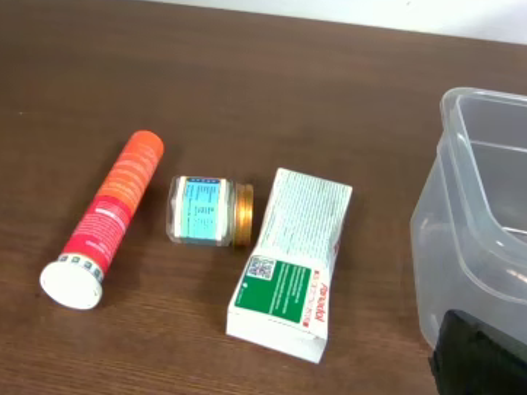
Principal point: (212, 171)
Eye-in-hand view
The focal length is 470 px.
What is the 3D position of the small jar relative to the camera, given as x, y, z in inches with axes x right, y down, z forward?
(-0.1, 0.7, 11.2)
